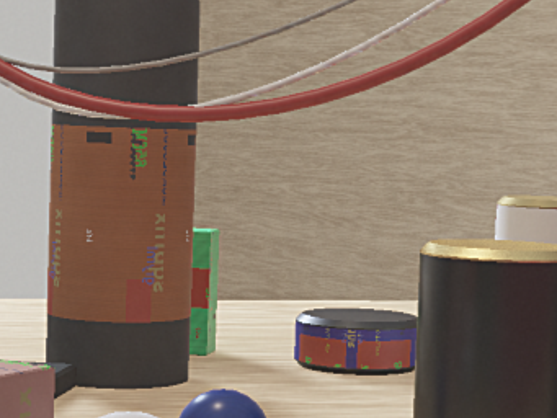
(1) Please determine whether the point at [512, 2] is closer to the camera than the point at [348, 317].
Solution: yes
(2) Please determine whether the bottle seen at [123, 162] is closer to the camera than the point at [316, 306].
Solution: yes
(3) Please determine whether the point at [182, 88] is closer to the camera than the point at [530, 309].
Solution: no
